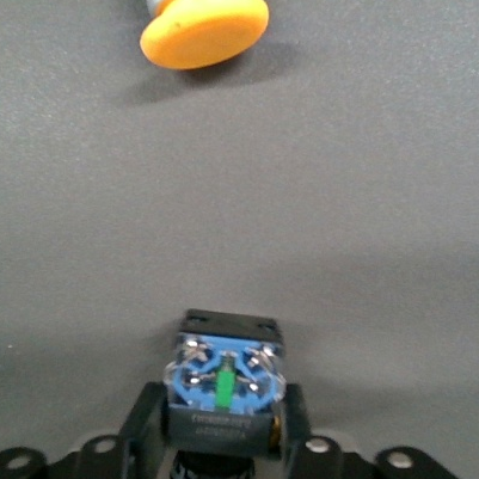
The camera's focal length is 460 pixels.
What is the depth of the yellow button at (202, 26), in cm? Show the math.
Real size ≈ 3.6 cm
Edges: (145, 53), (262, 0)
Size in pixels = √((262 − 145)² + (53 − 0)²) = 128 px
Distance = focal length × real size ÷ size in pixels = 460 × 3.6 ÷ 128 = 12.9 cm
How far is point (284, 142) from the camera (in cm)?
15.9
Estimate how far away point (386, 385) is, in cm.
17.2
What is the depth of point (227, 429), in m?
0.137
